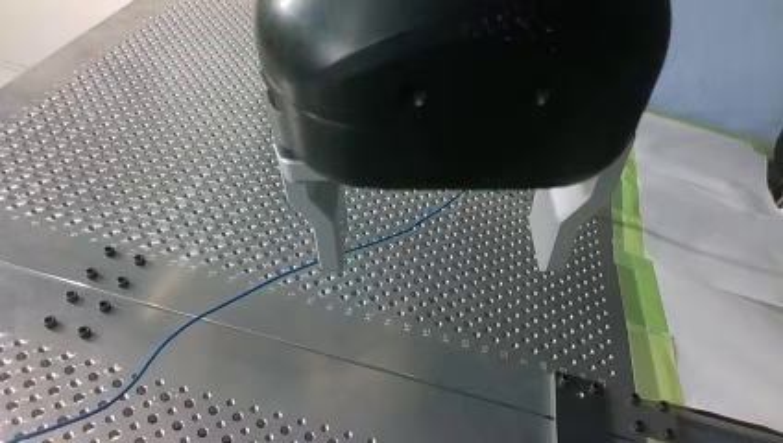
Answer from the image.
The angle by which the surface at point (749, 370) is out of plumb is 89 degrees.
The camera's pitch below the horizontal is 41 degrees.
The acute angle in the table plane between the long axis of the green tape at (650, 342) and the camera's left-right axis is 79 degrees.
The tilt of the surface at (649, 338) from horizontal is 0 degrees.
